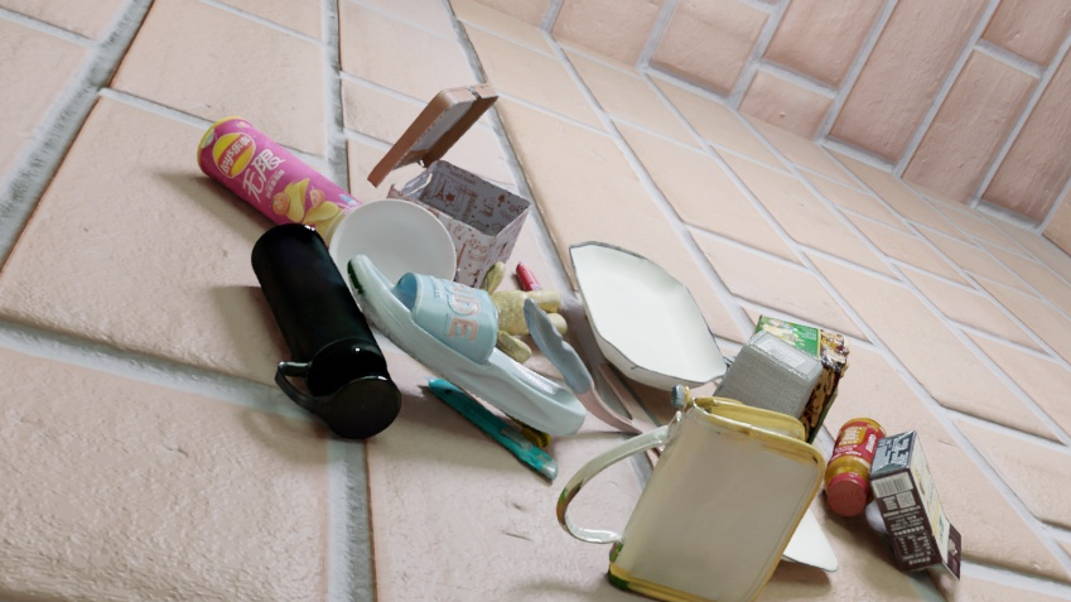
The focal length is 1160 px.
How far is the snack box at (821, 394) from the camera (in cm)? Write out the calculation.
Edges: (759, 316), (818, 432)
Real size ≈ 14.4 cm
Size in the image = √((818 − 759)² + (432 − 316)²) = 130 px
Depth = focal length × real size ÷ size in the image = 1160 × 14.4 ÷ 130 = 128.5 cm
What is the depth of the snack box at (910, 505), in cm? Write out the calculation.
Edges: (888, 435), (951, 579)
Real size ≈ 15.6 cm
Size in the image = √((951 − 888)² + (579 − 435)²) = 157 px
Depth = focal length × real size ÷ size in the image = 1160 × 15.6 ÷ 157 = 115.3 cm
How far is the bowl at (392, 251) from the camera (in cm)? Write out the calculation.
Edges: (327, 246), (454, 246)
Real size ≈ 12.2 cm
Size in the image = 454 − 327 = 127 px
Depth = focal length × real size ÷ size in the image = 1160 × 12.2 ÷ 127 = 111.4 cm
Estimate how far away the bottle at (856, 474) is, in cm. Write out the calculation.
Edges: (864, 417), (839, 516)
Real size ≈ 10.7 cm
Size in the image = √((864 − 839)² + (516 − 417)²) = 102 px
Depth = focal length × real size ÷ size in the image = 1160 × 10.7 ÷ 102 = 121.7 cm
